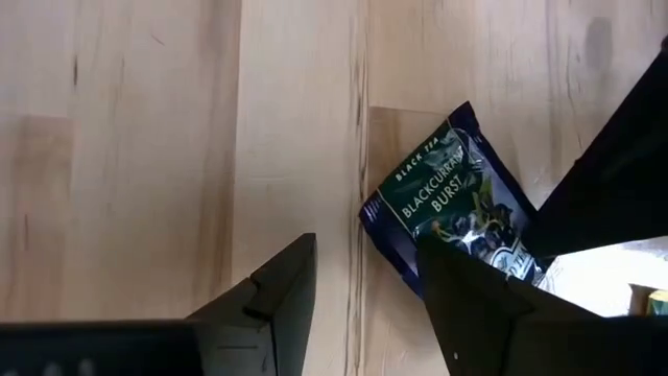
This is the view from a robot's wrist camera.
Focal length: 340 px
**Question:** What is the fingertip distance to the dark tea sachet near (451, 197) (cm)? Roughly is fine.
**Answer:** 3 cm

